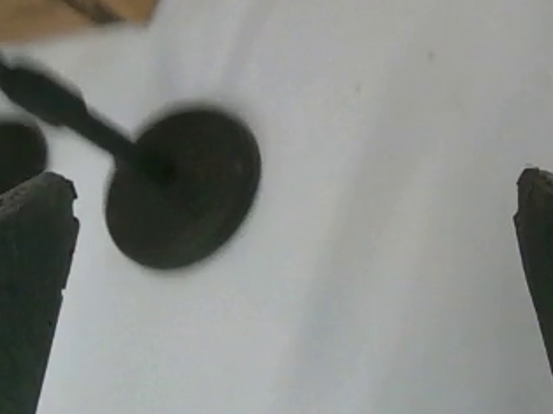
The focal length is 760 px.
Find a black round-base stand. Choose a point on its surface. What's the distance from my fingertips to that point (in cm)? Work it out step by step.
Where the fingertips would meet: pixel (295, 188), depth ≈ 14.9 cm
Black round-base stand: pixel (174, 213), depth ≈ 45.3 cm
Forward = object depth - fingertip depth = 45.3 - 14.9 = 30.4 cm
Right of the fingertips ≈ -7.3 cm
Down from the fingertips ≈ 5.0 cm
Straight-line distance = √(forward² + right² + down²) = √(30.4² + (-7.3)² + 5.0²) = 31.7 cm
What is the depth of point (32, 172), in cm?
53.5
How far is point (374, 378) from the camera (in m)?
0.367
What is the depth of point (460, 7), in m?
0.447
